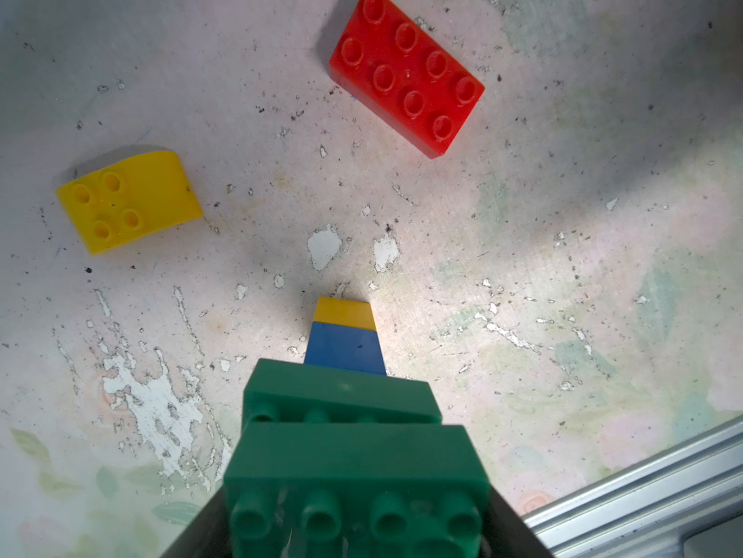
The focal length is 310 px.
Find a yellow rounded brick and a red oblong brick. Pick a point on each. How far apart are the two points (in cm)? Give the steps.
Yellow rounded brick: pixel (128, 201), depth ≈ 14.9 cm
Red oblong brick: pixel (405, 77), depth ≈ 13.7 cm
Offset across the image ≈ 13.8 cm
Depth offset = 14.9 - 13.7 = 1.2 cm
Straight-line distance = sqrt(offset across the image^2 + depth offset^2) = sqrt(13.8^2 + 1.2^2) = 13.9 cm
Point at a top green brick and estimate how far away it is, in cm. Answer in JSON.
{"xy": [354, 463], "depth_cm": 6.6}
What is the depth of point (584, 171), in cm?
16.7
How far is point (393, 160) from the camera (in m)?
0.163
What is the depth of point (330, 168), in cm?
16.3
